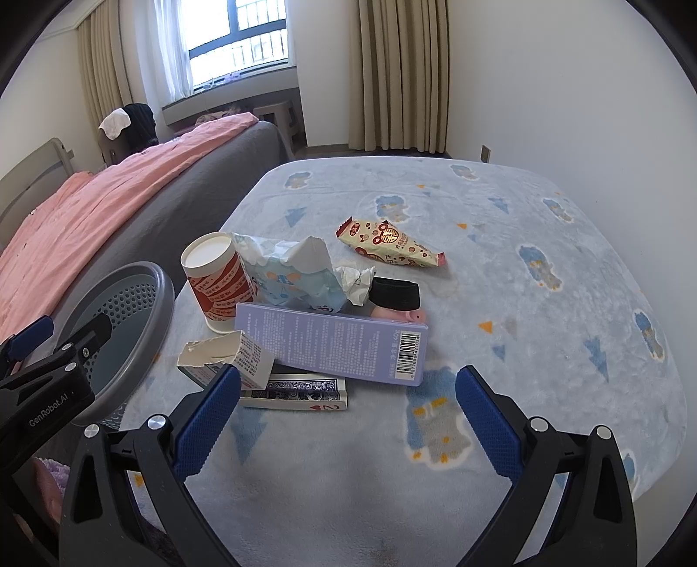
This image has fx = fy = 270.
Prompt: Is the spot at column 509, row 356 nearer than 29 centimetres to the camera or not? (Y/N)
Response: Y

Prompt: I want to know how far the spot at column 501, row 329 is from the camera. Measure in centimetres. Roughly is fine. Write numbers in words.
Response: twenty-three centimetres

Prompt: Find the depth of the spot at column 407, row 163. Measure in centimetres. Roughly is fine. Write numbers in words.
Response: fifty-two centimetres

